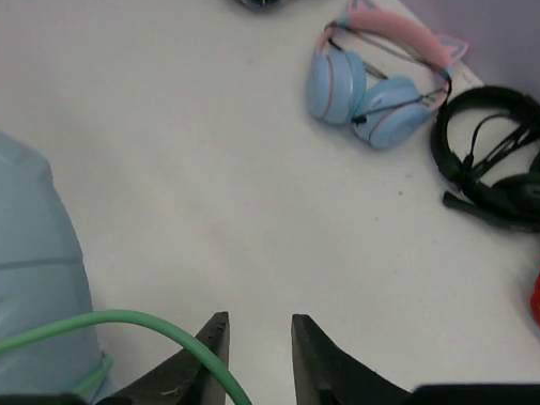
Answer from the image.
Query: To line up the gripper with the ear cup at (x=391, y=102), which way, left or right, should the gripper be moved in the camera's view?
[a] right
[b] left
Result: a
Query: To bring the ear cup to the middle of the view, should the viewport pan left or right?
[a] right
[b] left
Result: a
